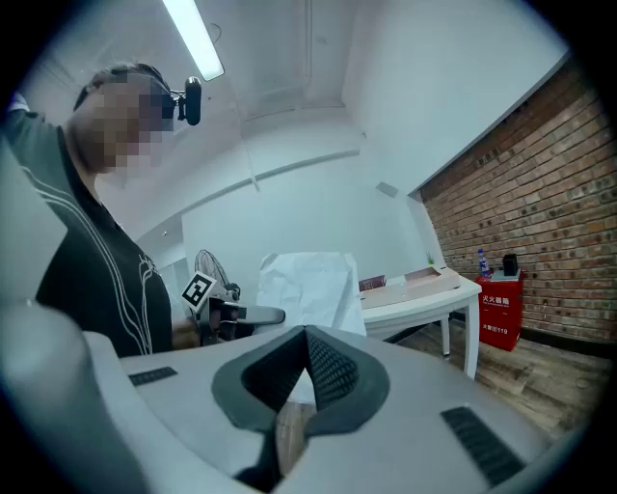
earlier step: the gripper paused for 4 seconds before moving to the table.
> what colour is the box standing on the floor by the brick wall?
red with white writing
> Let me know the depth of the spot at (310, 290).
0.25 metres
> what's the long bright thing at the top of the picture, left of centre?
it's a ceiling light that's switched on.
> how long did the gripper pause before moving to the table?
4 seconds
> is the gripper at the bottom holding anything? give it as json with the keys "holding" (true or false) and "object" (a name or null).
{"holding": false, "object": null}
